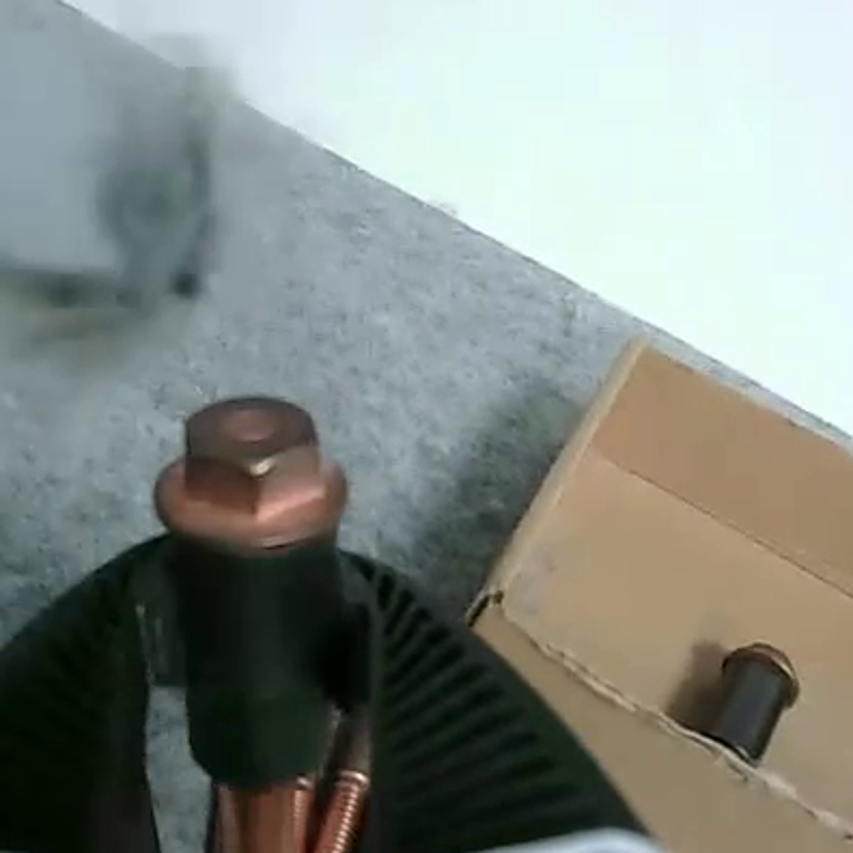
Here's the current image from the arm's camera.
Q1. After flipping this image so left swaps with right, is the cardboard box seen at (698, 526) on the right or left?
A1. left

Q2. Where would you grab the cardboard box seen at (698, 526), its right or left side, to pull it out toward the nearest side edge of the image?
A2. right

